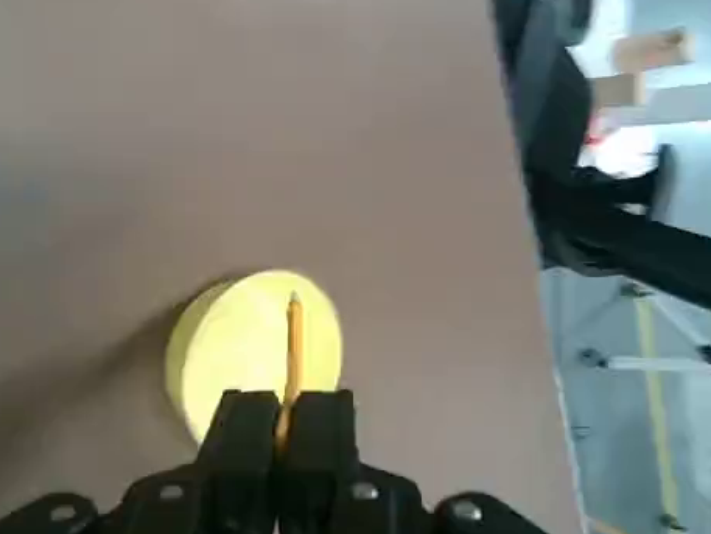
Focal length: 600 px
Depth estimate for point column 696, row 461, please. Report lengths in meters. 2.410 m
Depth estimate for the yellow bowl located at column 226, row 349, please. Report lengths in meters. 0.396 m
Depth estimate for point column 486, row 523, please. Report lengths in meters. 0.101 m
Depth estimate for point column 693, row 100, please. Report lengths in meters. 1.888 m
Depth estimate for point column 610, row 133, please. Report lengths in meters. 2.078 m
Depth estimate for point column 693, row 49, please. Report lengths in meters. 2.018 m
